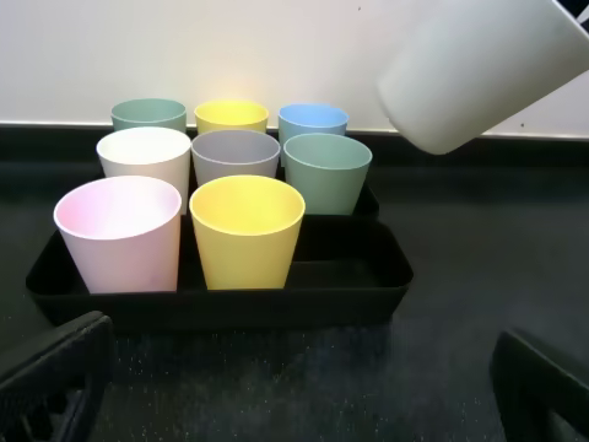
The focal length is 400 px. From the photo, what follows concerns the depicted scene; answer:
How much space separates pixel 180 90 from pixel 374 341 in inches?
13.18

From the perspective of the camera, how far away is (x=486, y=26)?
0.17 m

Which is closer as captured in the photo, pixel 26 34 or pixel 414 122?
pixel 414 122

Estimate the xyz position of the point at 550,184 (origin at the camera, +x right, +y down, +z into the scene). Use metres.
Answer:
(0.331, -0.047, 0.521)

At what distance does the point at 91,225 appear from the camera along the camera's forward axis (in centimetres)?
25.8

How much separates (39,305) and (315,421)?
186mm

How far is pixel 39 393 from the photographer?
72 millimetres

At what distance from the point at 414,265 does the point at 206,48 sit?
1.001ft

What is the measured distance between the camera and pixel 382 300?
27.5 cm

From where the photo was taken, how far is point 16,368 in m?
0.06

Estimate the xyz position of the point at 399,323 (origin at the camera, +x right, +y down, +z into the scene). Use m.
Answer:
(0.078, 0.076, 0.298)

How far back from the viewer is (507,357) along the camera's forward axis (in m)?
0.08

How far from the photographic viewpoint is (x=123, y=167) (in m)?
0.30

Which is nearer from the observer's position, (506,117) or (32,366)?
(32,366)

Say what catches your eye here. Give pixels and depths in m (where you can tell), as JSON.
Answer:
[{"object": "black tray", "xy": [216, 301], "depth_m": 0.258}, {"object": "cream cup", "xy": [475, 68], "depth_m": 0.177}, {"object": "yellow cup", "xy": [248, 227]}, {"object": "green cup", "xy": [327, 171], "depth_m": 0.316}]

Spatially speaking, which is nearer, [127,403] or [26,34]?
[127,403]

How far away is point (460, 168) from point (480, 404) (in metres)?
0.35

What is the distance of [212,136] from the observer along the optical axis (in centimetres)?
35.3
